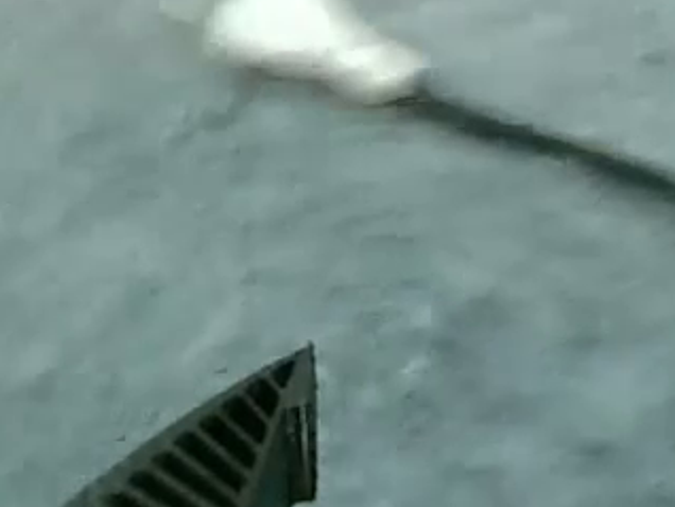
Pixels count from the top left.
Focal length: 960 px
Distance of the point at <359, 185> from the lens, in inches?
It's 7.7 inches away.
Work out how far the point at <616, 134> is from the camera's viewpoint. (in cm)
Somewhere near 18.7 centimeters.
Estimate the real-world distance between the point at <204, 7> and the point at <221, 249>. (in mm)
It's about 57 millimeters.
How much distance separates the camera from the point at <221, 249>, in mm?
It's roughly 198 millimeters from the lens.
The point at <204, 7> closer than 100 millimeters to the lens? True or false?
False
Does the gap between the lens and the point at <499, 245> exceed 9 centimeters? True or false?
True
